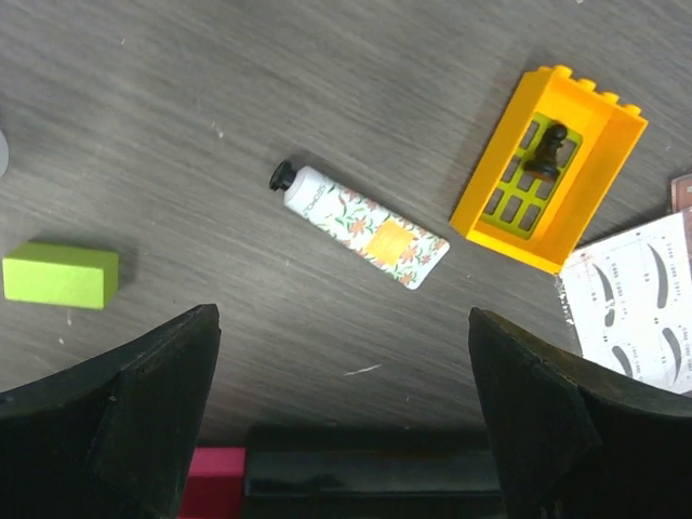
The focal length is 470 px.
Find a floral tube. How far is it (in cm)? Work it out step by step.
Position in the image: (364, 225)
Opposite edges: (348, 248), (377, 203)
Size in the image = sqrt((377 - 348)^2 + (248 - 203)^2) = 54 px
Real size: about 3.1 cm
Depth = focal length * real size / size in the image = 470 * 3.1 / 54 = 27.0 cm
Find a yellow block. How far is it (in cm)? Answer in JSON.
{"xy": [548, 167], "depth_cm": 26.6}
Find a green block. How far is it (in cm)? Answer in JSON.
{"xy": [61, 276], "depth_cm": 24.6}
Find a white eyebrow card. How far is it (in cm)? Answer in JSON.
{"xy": [638, 303], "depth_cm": 32.1}
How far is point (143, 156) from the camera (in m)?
0.254
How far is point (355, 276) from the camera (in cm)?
29.5
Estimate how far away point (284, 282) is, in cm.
29.1
